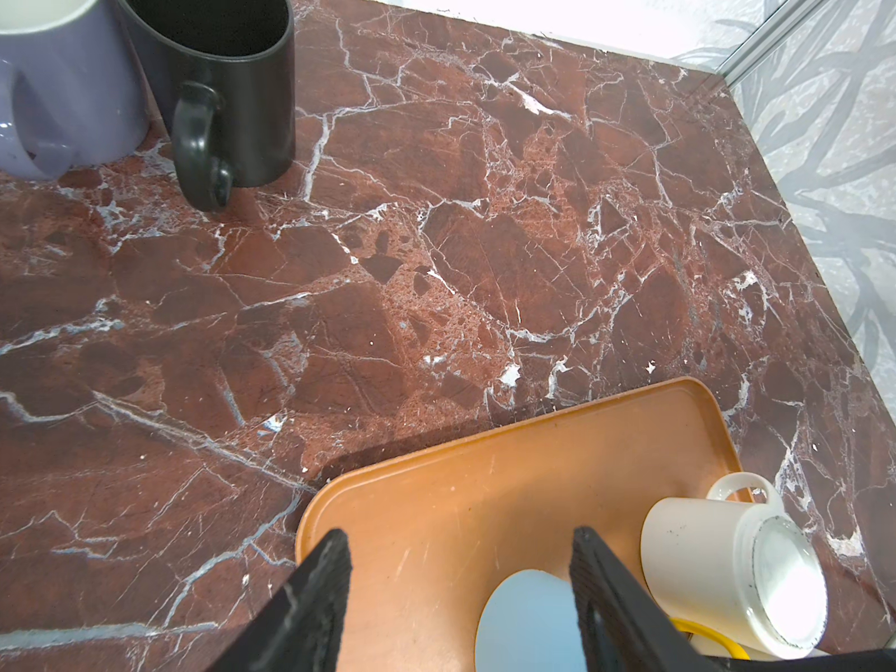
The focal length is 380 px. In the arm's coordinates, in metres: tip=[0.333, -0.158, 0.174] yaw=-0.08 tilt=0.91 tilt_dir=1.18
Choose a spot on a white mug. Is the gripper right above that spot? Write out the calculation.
White mug: pixel (729, 561)
Where the gripper would land: (362, 520)
Gap right in the image ≈ 0.219 m
Gap up in the image ≈ -0.026 m
Image right, in the arm's axes = (cos(yaw), sin(yaw)) = (cos(-0.08), sin(-0.08)) = (0.997, -0.080)
Image up, in the arm's axes = (-sin(yaw), cos(yaw)) = (0.080, 0.997)
Move = gap right × image right + gap up × image up = 0.219 × (0.997, -0.080) + (-0.026) × (0.080, 0.997) = (0.216, -0.043) m
New position = tip + move = (0.333, -0.158) + (0.216, -0.043) = (0.549, -0.201) m
Distance to move = √(0.216² + (-0.043)²) = 0.220 m
Lined up (within 0.02 m)? 0.220 ≥ 0.02, so no
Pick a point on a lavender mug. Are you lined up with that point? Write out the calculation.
Lavender mug: pixel (35, 61)
Where the gripper would land: (362, 520)
Gap right in the image ≈ -0.177 m
Gap up in the image ≈ 0.189 m
Image right, in the arm's axes = (cos(yaw), sin(yaw)) = (cos(-0.08), sin(-0.08)) = (0.997, -0.080)
Image up, in the arm's axes = (-sin(yaw), cos(yaw)) = (0.080, 0.997)
Move = gap right × image right + gap up × image up = -0.177 × (0.997, -0.080) + 0.189 × (0.080, 0.997) = (-0.161, 0.203) m
New position = tip + move = (0.333, -0.158) + (-0.161, 0.203) = (0.172, 0.045) m
Distance to move = √((-0.161)² + 0.203²) = 0.259 m
Lined up (within 0.02 m)? 0.259 ≥ 0.02, so no
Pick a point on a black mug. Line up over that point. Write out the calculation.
Black mug: pixel (229, 99)
Where the gripper would land: (362, 520)
Gap right in the image ≈ -0.100 m
Gap up in the image ≈ 0.201 m
Image right, in the arm's axes = (cos(yaw), sin(yaw)) = (cos(-0.08), sin(-0.08)) = (0.997, -0.080)
Image up, in the arm's axes = (-sin(yaw), cos(yaw)) = (0.080, 0.997)
Move = gap right × image right + gap up × image up = -0.100 × (0.997, -0.080) + 0.201 × (0.080, 0.997) = (-0.084, 0.208) m
New position = tip + move = (0.333, -0.158) + (-0.084, 0.208) = (0.249, 0.050) m
Distance to move = √((-0.084)² + 0.208²) = 0.224 m
Lined up to begin with (within 0.02 m)? 0.224 ≥ 0.02, so no
